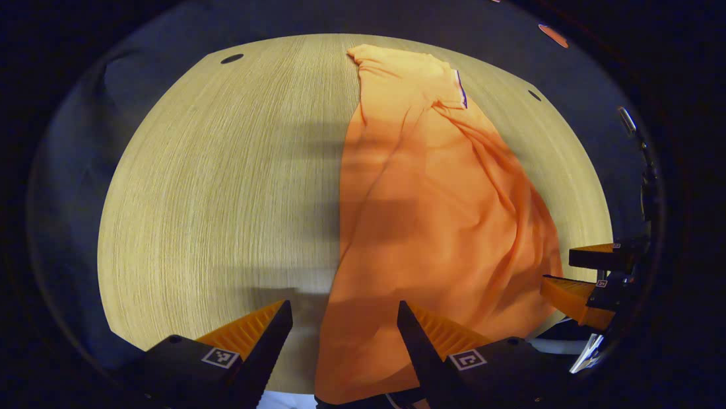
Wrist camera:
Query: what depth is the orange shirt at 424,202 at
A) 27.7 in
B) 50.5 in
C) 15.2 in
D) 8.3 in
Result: D
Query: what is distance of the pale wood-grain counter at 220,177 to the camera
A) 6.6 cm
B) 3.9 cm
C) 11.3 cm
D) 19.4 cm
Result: D
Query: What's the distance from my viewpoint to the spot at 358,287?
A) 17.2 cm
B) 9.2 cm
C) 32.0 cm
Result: A
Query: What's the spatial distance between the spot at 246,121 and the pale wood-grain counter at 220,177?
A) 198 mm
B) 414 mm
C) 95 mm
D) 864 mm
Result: C
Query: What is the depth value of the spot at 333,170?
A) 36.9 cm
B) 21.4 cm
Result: B
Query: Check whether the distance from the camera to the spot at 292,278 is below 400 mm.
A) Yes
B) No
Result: A
